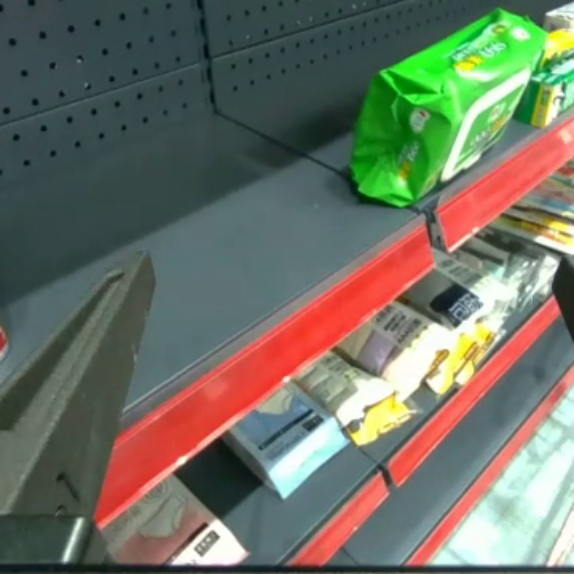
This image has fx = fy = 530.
(1) What's the camera depth reading for the green pack?
Solution: 37.3 centimetres from the camera.
(2) How long do you think the green pack is?
Solution: It's 20.8 centimetres long.
